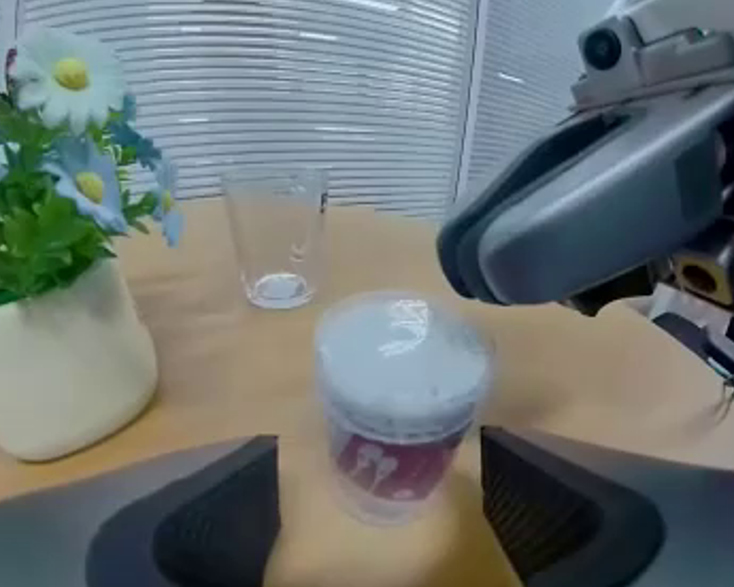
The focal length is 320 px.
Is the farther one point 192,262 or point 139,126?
point 139,126

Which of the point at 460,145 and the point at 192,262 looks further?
the point at 460,145

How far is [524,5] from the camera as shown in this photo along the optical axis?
677 millimetres

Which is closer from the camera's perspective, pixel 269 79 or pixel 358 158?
pixel 269 79

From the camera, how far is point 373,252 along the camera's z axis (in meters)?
0.364

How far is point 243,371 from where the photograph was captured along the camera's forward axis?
0.187 m

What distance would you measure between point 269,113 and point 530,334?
64.3cm

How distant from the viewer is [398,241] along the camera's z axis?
0.396m

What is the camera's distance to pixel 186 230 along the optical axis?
1.319 feet

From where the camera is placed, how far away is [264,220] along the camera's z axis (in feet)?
0.688

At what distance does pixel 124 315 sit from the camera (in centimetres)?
13.8

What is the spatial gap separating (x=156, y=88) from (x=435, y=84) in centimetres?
64.1

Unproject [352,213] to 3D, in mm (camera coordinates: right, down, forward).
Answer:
(-24, -126, 496)

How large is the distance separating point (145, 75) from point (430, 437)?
0.735m

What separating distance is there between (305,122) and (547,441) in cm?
72.2

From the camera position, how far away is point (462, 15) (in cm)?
63.7

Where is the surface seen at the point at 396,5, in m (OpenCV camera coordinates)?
(0.063, -0.662, 0.571)
